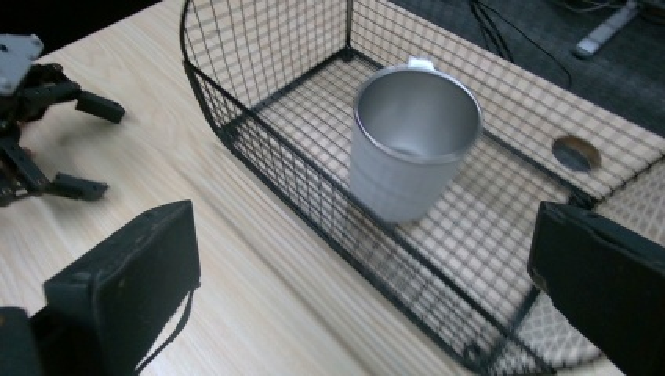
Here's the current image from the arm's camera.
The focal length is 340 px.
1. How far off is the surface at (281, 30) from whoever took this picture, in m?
0.454 meters from the camera.
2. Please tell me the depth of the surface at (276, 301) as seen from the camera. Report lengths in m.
Close to 0.272 meters.
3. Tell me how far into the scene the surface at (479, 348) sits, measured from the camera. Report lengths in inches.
9.7 inches or so.
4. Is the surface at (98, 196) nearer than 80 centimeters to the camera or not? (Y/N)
Y
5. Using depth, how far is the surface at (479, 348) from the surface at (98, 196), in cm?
Straight line: 34.4 centimeters.
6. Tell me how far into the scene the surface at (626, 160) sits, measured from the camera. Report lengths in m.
Looks like 0.348 meters.
